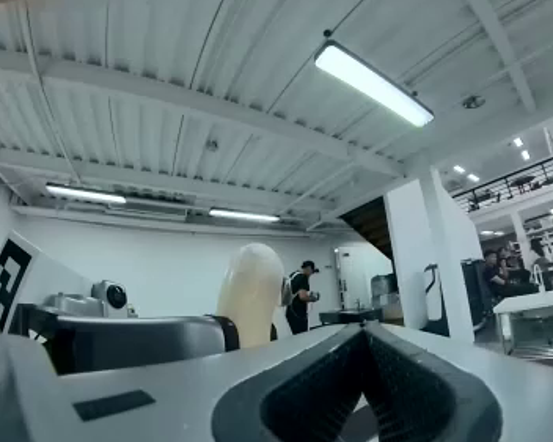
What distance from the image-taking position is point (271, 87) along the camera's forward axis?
6.072 feet

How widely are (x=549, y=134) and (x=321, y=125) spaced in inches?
292.47

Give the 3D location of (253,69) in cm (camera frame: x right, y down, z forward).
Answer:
(-23.3, -113.0, 168.5)

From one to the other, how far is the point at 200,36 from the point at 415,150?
8.644 feet

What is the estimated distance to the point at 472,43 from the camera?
108.1 centimetres

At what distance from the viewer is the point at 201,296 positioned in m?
4.429

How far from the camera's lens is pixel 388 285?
4019 millimetres

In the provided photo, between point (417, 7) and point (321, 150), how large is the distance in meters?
1.575

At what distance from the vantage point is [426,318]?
2885 mm

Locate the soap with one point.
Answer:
[250, 296]

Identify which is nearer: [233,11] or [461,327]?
[233,11]

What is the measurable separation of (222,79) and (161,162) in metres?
1.621

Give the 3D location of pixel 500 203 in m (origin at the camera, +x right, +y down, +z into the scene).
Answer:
(6.420, -0.448, 4.873)

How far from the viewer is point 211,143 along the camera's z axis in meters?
2.647

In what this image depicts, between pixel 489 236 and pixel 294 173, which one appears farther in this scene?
pixel 489 236

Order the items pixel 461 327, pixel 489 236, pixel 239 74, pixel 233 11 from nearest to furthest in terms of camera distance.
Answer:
pixel 233 11
pixel 239 74
pixel 461 327
pixel 489 236

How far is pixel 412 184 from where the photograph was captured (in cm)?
352.2

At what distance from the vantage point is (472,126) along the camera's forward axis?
1.987 metres
